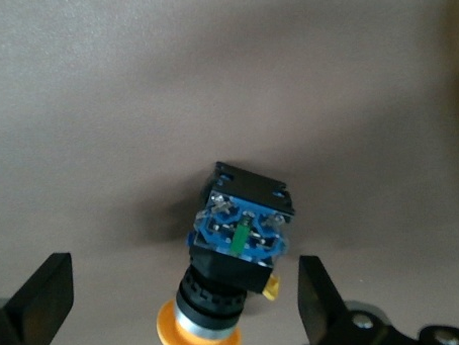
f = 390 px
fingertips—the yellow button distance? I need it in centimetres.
2.4 centimeters
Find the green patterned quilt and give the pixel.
I don't see the green patterned quilt anywhere in the frame.
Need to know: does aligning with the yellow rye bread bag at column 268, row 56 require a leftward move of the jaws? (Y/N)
No yellow rye bread bag in view, so I can't say.
